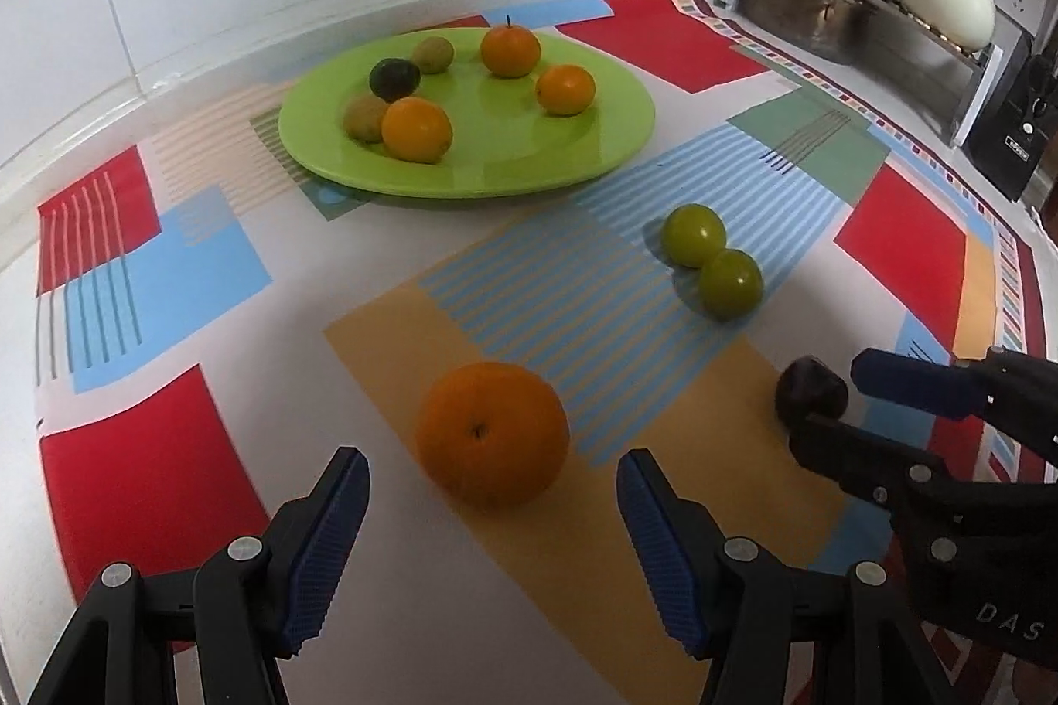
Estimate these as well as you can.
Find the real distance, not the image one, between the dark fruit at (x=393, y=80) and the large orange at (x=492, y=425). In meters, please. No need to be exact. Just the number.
0.23
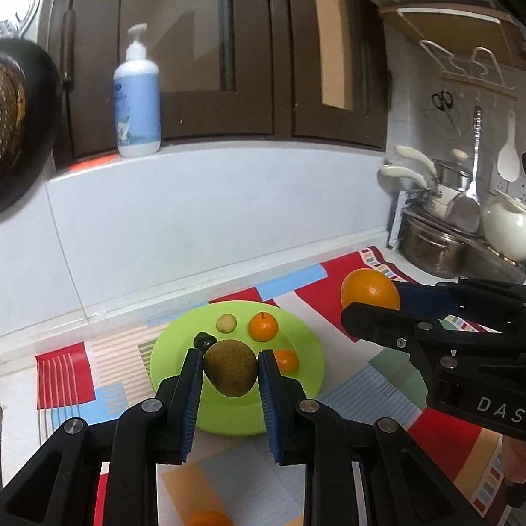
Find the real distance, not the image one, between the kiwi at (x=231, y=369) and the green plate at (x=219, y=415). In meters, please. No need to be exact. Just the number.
0.18
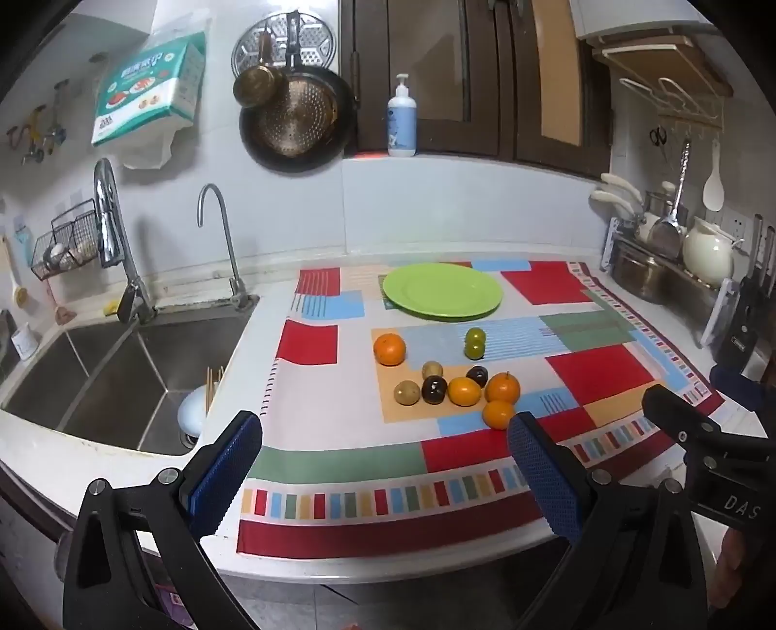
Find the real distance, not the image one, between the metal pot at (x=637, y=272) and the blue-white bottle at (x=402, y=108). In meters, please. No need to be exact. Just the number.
0.67
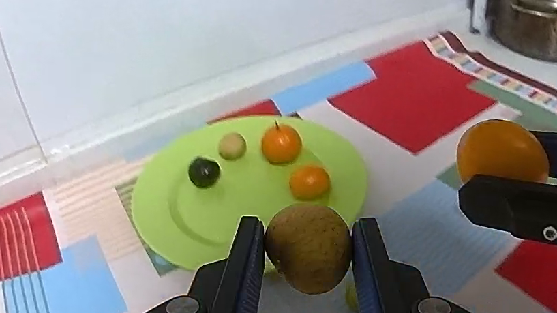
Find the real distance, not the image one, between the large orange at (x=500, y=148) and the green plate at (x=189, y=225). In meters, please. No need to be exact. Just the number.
0.29
